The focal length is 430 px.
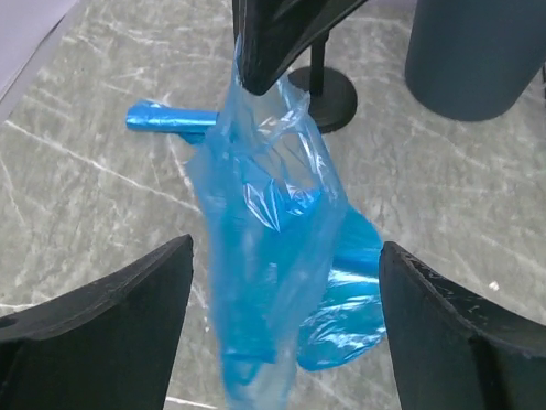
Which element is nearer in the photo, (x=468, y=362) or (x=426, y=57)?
(x=468, y=362)

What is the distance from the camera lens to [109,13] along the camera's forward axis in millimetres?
681

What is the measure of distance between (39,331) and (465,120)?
569mm

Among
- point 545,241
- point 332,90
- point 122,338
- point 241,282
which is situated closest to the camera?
point 122,338

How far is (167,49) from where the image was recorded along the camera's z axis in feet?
2.092

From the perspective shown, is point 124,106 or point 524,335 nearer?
point 524,335

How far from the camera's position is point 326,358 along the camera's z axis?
1.383 ft

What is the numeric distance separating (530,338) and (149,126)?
1.770 ft

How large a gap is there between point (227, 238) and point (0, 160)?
0.480 meters

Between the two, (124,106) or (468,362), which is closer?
(468,362)

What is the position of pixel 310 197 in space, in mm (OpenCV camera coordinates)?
(19, -3, 208)

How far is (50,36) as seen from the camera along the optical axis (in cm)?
67.9

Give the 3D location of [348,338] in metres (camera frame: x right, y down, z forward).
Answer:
(0.076, 0.134, 0.429)

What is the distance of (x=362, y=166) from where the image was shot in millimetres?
524

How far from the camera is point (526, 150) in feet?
1.717

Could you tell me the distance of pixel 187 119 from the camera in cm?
54.9

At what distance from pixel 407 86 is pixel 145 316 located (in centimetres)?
55.2

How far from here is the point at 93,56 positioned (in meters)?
0.638

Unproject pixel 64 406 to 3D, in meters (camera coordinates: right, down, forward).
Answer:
(-0.035, 0.034, 0.075)

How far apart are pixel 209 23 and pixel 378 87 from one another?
278 millimetres

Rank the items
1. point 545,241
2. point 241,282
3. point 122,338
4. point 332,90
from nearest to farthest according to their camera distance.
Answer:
1. point 122,338
2. point 241,282
3. point 545,241
4. point 332,90

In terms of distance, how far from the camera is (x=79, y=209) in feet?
1.703

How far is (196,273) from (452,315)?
411mm
